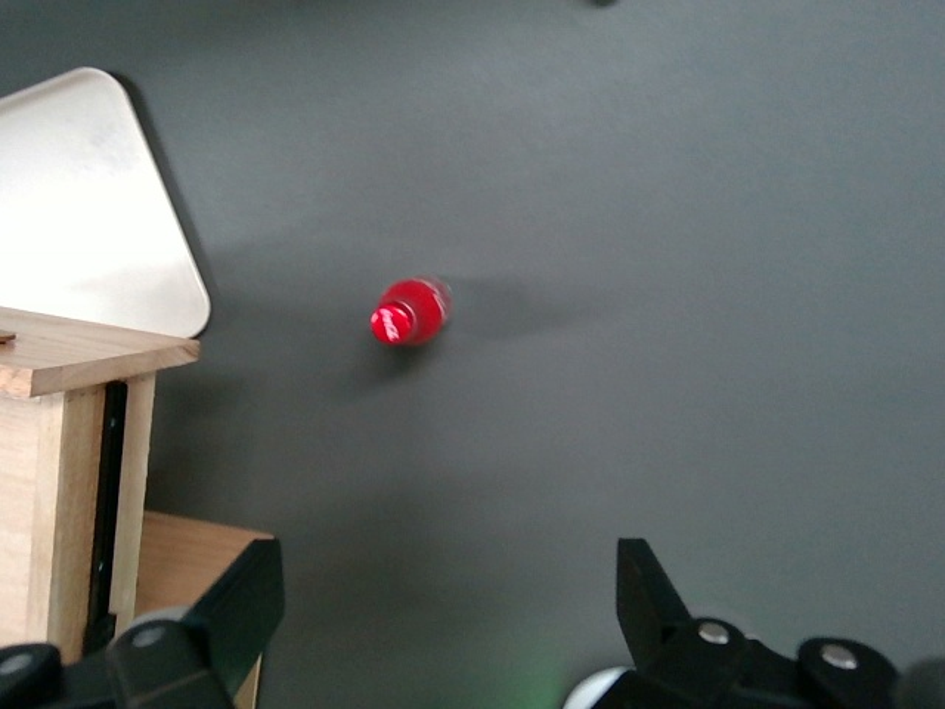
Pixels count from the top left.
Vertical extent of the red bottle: 0.180 metres
